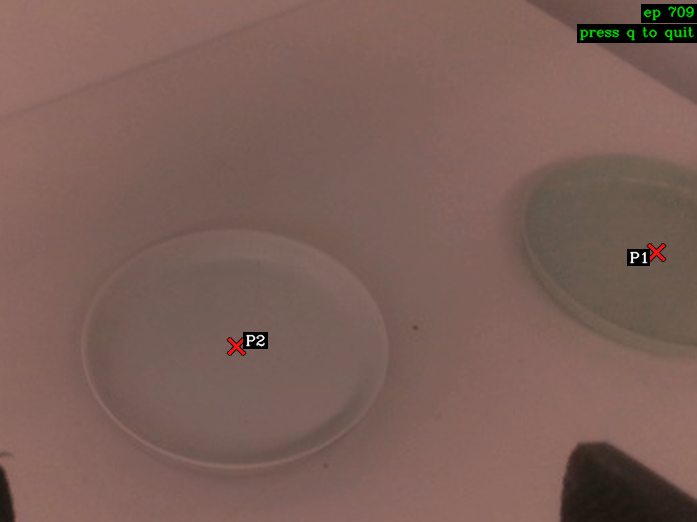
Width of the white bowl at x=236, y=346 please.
around 18.8 cm
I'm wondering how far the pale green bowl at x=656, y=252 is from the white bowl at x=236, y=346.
around 31.0 cm
